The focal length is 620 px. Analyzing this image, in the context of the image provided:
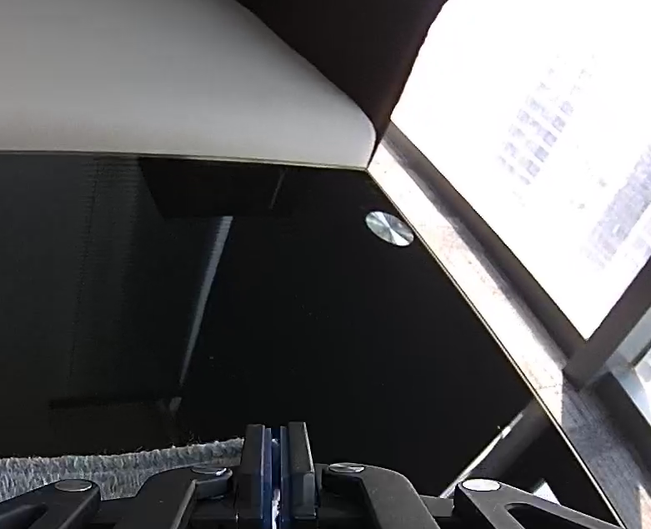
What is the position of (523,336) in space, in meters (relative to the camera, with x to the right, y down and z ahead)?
(0.427, 0.151, 1.290)

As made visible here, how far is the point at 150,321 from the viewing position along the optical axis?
0.996 ft

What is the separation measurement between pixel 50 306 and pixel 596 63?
45.45 inches

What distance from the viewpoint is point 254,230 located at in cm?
39.5

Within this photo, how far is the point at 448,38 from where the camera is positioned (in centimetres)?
145.4

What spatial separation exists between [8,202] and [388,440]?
25.1 cm

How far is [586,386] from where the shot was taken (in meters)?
1.216

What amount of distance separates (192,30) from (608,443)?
1042mm

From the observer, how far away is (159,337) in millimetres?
298

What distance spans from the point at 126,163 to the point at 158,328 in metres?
0.151

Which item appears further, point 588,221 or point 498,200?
point 498,200

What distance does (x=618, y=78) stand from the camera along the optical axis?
1.081m

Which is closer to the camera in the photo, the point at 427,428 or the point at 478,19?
the point at 427,428

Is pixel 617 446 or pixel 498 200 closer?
pixel 617 446

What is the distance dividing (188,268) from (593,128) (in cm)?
104.6

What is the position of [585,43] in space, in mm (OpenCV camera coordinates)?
(531, -447, 1130)

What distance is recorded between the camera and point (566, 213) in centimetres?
123.2

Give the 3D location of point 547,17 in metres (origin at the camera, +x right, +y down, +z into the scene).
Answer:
(0.478, -0.527, 1.197)

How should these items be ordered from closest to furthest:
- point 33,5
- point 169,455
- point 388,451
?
1. point 169,455
2. point 388,451
3. point 33,5

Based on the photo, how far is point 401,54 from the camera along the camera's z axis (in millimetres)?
737

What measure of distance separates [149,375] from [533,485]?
21.1 cm

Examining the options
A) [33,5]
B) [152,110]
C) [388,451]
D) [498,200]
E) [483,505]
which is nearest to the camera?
[483,505]

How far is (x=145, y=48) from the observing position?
675 mm
